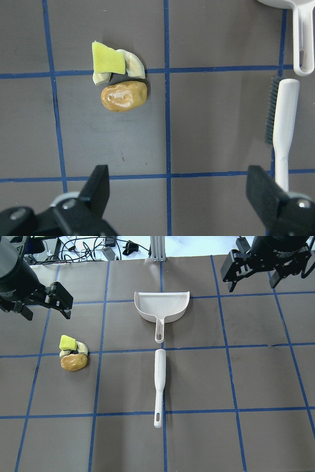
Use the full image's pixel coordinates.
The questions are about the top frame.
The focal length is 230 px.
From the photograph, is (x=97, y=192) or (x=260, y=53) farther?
(x=260, y=53)

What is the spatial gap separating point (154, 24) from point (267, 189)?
42.0 cm

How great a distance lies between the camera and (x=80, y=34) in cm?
46.4

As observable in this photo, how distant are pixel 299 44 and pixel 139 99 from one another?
30.6 cm

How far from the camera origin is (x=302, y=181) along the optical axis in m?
0.511

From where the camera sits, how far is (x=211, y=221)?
0.517m

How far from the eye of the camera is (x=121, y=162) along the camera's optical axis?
504 millimetres

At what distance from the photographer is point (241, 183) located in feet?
1.670

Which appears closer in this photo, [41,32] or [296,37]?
[296,37]

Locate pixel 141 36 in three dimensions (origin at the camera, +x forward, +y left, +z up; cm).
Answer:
(46.6, 3.6, 16.6)

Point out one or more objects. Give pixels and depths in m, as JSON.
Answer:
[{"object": "white hand brush", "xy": [283, 133], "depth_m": 0.444}]

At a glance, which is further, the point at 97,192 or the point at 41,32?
the point at 41,32

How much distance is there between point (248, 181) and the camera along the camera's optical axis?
0.457 feet

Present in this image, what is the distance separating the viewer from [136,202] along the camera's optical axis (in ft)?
1.690

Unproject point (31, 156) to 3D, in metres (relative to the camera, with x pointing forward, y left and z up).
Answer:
(0.500, 0.281, -0.086)

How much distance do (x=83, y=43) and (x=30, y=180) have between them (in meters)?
0.323

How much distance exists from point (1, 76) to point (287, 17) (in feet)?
2.000

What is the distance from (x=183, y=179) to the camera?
50.8 centimetres
